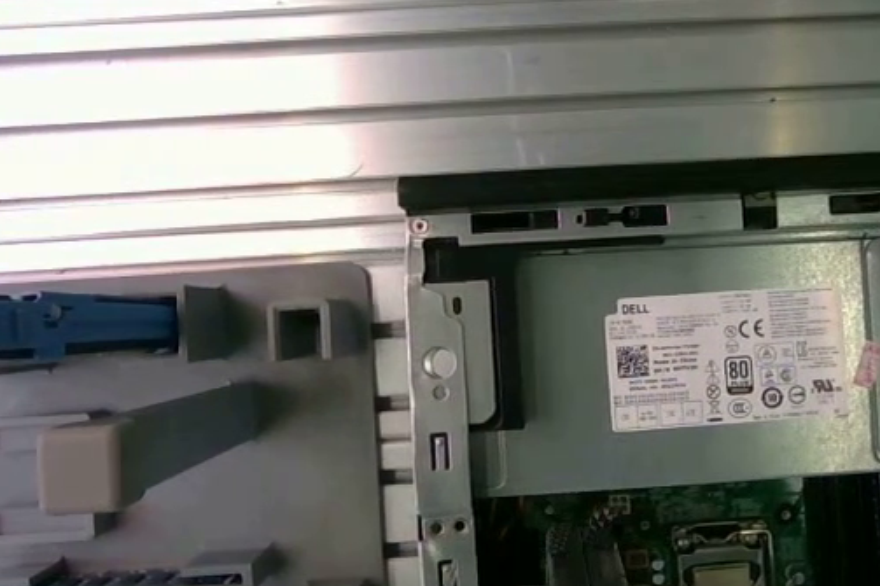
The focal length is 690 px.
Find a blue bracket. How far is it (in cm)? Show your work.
Position in the image: (44, 327)
Endpoints: (79, 294), (79, 352)
Apparent size = 352 − 294 = 58 px
Actual size ≈ 2.2 cm
Depth = focal length × actual size ÷ apparent size = 690 × 2.2 ÷ 58 = 26.2 cm
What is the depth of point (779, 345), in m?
0.222
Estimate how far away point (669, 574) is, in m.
0.354
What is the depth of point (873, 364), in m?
0.222
